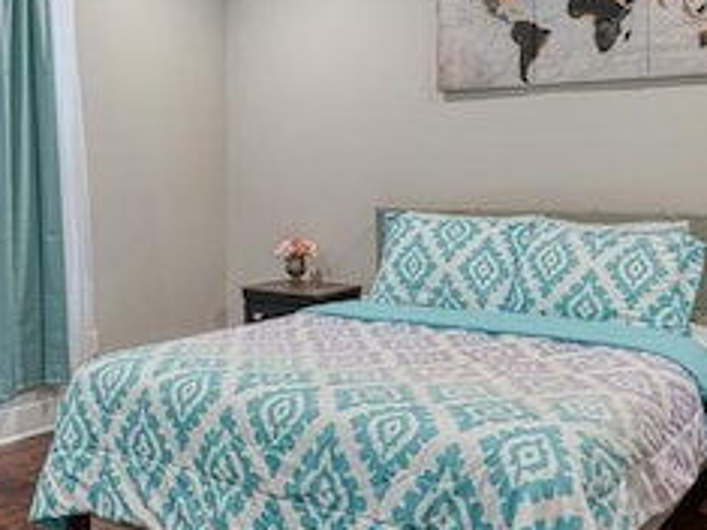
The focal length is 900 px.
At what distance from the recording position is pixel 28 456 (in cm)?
403

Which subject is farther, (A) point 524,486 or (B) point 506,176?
(B) point 506,176

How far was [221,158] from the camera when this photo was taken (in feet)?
17.6

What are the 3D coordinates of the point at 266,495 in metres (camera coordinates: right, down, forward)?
(-0.24, 0.60, 2.42)

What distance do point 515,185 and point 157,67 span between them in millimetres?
2040

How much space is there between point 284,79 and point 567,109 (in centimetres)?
166

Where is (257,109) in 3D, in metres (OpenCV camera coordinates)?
(-0.58, -0.92, 5.24)

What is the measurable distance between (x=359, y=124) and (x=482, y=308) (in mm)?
1483

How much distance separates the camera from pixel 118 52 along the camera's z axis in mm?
4625

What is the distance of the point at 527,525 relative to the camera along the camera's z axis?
2036 millimetres

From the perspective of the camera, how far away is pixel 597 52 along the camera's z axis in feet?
13.5

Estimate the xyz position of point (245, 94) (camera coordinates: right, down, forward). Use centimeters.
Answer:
(-66, -102, 528)

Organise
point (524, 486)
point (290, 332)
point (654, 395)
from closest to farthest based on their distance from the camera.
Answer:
point (524, 486) → point (654, 395) → point (290, 332)

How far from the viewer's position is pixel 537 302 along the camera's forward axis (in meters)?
3.77

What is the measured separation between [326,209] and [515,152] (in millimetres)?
1142

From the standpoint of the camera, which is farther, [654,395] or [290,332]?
[290,332]

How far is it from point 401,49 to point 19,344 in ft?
7.98

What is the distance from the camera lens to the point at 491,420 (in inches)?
89.4

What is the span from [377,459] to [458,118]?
2663 millimetres

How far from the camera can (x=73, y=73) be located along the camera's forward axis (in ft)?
13.9

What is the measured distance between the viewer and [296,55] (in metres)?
5.06

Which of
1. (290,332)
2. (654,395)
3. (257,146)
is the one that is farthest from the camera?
(257,146)
